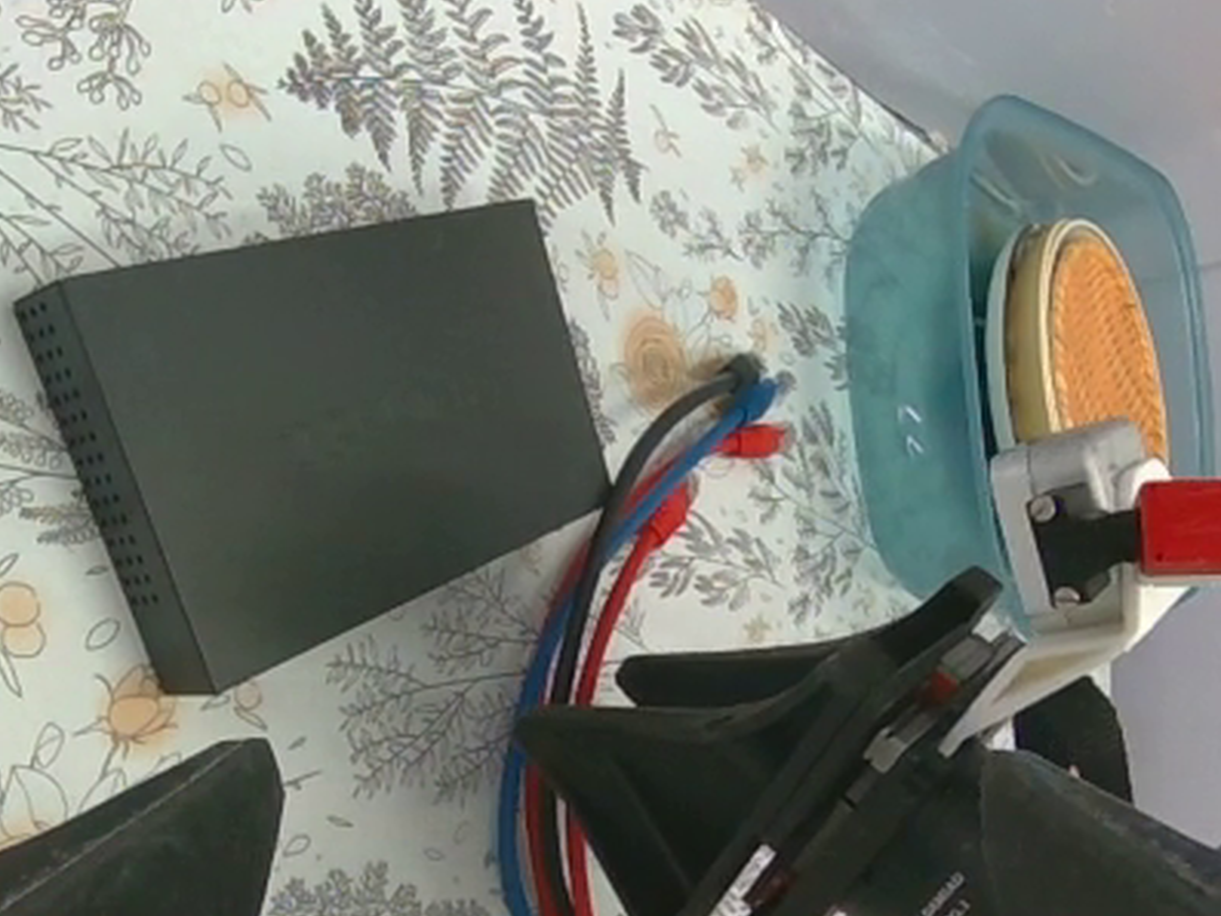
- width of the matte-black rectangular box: 9.7 cm.
